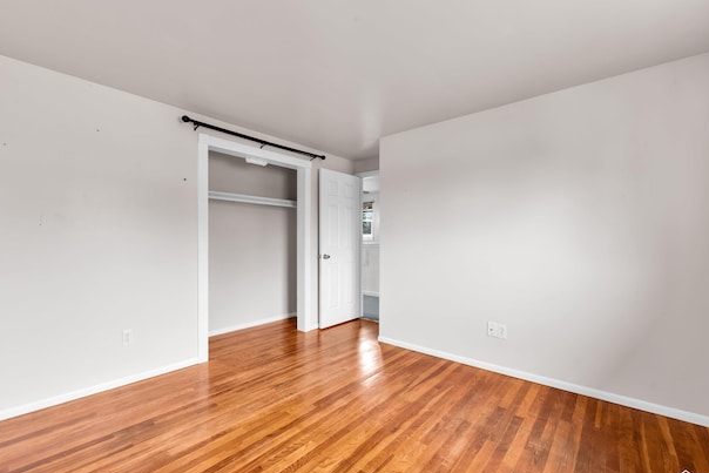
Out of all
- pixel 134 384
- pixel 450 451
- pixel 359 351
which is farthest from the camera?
pixel 359 351

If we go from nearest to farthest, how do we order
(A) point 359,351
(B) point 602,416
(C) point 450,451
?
(C) point 450,451 → (B) point 602,416 → (A) point 359,351

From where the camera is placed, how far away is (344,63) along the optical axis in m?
2.22

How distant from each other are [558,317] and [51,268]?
3.92 metres

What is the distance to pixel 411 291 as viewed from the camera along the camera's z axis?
3.55 meters

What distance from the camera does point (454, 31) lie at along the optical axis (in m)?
1.90

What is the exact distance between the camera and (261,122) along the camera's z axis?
3.32m

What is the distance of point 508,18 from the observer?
1801 mm

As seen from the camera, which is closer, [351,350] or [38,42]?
[38,42]

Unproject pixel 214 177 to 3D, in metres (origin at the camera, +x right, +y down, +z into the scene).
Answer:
(-1.77, -0.74, 4.01)

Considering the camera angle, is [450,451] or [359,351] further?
[359,351]

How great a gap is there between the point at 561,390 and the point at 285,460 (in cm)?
222

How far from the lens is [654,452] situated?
1850 millimetres

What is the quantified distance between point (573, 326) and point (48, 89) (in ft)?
14.3

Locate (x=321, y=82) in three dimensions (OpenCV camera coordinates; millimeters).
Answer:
(-261, -1187, 2487)

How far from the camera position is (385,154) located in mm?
3804

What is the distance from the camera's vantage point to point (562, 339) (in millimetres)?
2633

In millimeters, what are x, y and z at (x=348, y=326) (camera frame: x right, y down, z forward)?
(-94, 1255, 4422)

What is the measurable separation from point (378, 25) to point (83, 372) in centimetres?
320

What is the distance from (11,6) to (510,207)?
356 centimetres

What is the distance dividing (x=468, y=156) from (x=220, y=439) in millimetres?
3054

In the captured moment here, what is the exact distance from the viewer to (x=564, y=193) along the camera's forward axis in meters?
2.64

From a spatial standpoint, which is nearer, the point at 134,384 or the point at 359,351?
the point at 134,384
